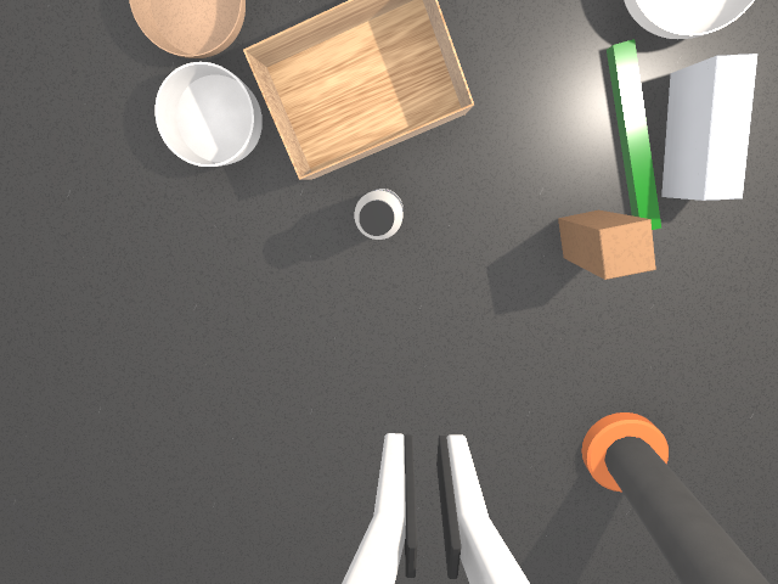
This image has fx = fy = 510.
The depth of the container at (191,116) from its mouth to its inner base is 36 mm.
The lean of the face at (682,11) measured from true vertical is 89°.
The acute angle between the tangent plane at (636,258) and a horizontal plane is 0°.
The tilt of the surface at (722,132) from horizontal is 0°.
